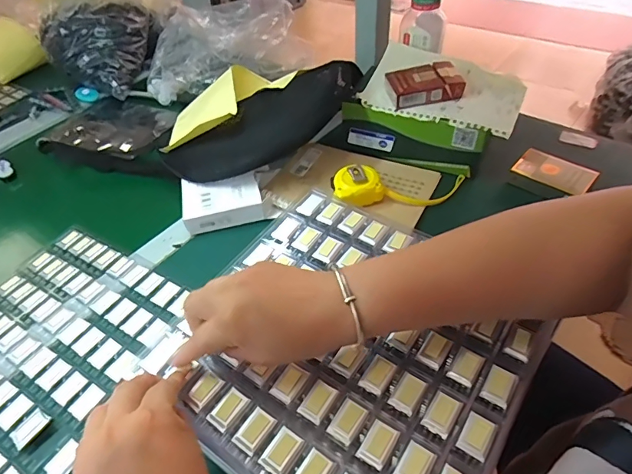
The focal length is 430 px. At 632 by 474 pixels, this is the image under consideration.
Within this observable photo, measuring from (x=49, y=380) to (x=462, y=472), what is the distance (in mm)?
381

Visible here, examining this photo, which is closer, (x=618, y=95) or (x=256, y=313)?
(x=256, y=313)

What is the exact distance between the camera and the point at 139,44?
0.82 m

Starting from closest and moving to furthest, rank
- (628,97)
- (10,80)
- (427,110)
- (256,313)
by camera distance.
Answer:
(256,313) < (427,110) < (10,80) < (628,97)

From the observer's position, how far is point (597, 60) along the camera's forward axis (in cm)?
203.6

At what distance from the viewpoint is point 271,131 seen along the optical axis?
2.021ft

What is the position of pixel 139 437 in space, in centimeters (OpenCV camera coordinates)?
(-10.2, 11.7, 24.9)

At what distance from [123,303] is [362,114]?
0.38m

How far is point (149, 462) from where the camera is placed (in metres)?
0.24

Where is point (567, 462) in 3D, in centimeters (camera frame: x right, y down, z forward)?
(16.3, 14.5, 28.0)

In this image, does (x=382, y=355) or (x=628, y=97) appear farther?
(x=628, y=97)

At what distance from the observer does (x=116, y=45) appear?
788 mm

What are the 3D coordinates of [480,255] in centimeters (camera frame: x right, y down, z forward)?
(11.7, 1.4, 31.1)

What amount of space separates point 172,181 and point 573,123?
180.4cm

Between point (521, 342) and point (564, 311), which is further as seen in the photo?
point (521, 342)

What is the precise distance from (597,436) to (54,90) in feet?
3.10

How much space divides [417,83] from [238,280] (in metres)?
0.38

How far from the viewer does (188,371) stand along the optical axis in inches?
13.57

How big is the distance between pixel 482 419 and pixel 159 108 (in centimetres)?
71.0

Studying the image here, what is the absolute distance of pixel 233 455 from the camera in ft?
1.01

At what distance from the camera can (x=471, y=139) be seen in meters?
0.54

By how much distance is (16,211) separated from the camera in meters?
0.66

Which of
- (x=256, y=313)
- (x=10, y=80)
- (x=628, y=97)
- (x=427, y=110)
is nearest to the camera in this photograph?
(x=256, y=313)
